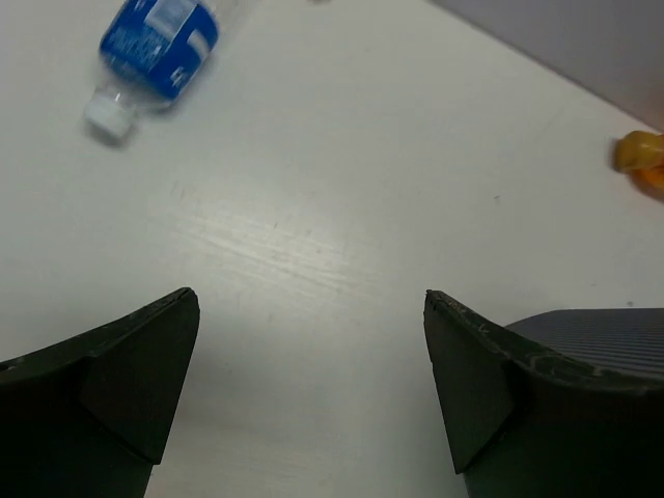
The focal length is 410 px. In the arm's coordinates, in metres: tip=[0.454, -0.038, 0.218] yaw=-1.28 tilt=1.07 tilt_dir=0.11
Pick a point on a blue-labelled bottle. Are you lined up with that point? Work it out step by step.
Blue-labelled bottle: pixel (156, 47)
Spot straight below the gripper: (242, 307)
Error right in the image ≈ -0.074 m
Error up in the image ≈ 0.175 m
Image right, in the arm's axes = (cos(yaw), sin(yaw)) = (cos(-1.28), sin(-1.28)) = (0.287, -0.958)
Image up, in the arm's axes = (-sin(yaw), cos(yaw)) = (0.958, 0.287)
Move = error right × image right + error up × image up = -0.074 × (0.287, -0.958) + 0.175 × (0.958, 0.287) = (0.146, 0.121) m
New position = tip + move = (0.454, -0.038) + (0.146, 0.121) = (0.600, 0.083) m
Length of the move = √(0.146² + 0.121²) = 0.190 m
Lined up (within 0.02 m)? 0.190 ≥ 0.02, so no
